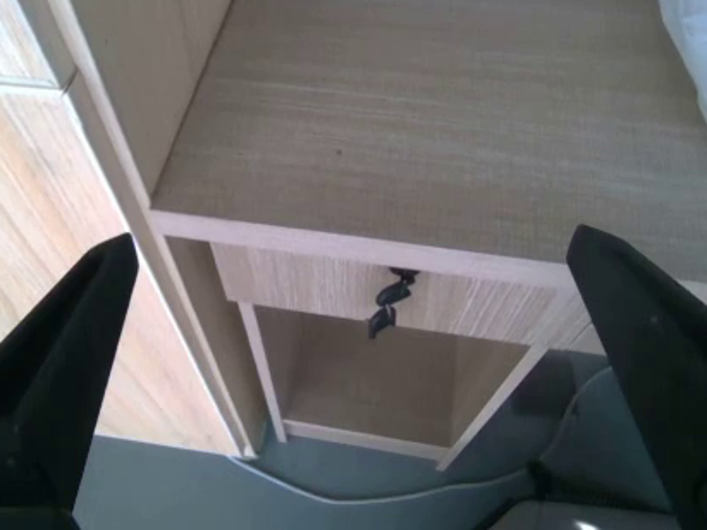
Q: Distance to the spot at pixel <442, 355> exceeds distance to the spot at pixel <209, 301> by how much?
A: Estimated 43.5cm.
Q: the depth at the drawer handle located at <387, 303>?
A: That's 38.8cm.
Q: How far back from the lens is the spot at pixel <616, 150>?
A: It's about 40.4cm away.
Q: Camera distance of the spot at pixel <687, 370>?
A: Depth: 9.7cm.
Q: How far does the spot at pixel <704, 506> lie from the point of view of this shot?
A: It's 9.2cm away.
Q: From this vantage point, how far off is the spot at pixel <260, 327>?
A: The camera is 57.3cm from the spot at pixel <260, 327>.
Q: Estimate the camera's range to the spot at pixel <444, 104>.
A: Somewhere near 41.9cm.
